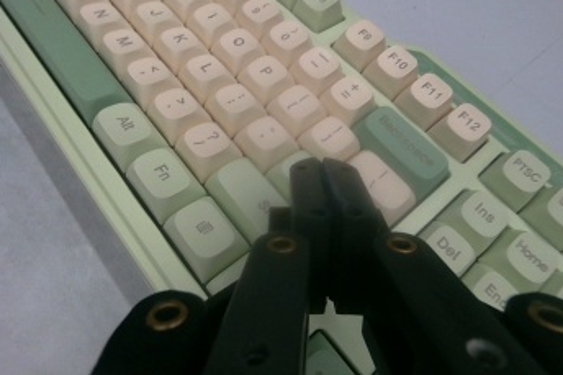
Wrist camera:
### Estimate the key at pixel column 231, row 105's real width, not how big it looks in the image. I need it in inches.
Roughly 0.6 in.

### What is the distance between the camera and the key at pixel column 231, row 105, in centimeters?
Roughly 13.0 cm.

